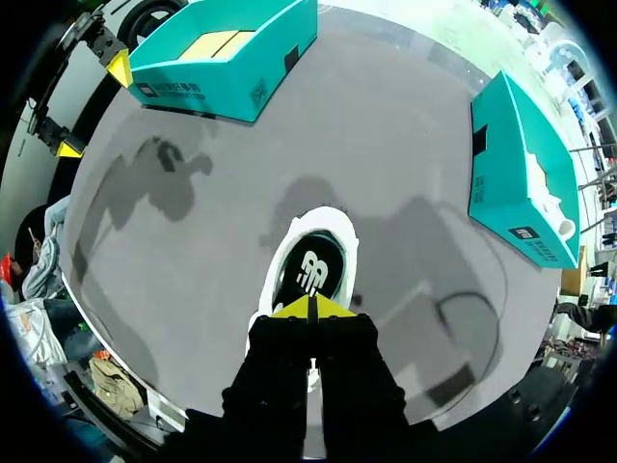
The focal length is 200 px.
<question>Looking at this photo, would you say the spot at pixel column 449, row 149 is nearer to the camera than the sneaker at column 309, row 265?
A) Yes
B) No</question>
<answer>B)</answer>
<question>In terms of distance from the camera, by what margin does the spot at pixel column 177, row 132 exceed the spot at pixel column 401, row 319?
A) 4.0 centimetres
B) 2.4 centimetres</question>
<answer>A)</answer>
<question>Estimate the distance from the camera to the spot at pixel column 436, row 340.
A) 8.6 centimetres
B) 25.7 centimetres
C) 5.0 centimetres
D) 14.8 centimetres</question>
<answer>B)</answer>
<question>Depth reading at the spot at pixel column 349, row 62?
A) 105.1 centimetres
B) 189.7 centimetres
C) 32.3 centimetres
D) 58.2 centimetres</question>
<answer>C)</answer>
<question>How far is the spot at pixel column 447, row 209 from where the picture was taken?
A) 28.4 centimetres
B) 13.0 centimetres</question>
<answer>A)</answer>
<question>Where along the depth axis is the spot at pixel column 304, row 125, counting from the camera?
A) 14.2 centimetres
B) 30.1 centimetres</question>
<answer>B)</answer>
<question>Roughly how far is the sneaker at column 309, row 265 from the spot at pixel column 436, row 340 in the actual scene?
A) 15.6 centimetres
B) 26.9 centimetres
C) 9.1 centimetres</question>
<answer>B)</answer>
